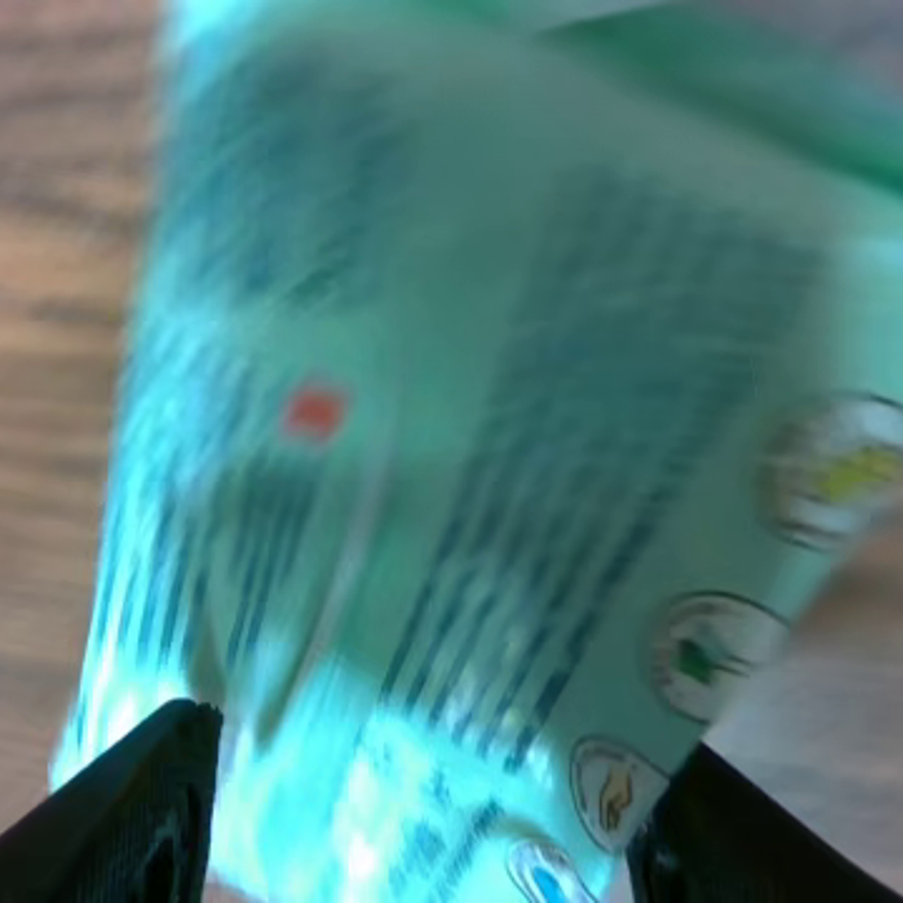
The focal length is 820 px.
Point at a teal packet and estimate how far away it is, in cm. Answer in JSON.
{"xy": [588, 284], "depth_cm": 8.8}
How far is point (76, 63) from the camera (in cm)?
9.4
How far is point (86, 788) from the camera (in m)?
0.071
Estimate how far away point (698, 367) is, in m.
0.088
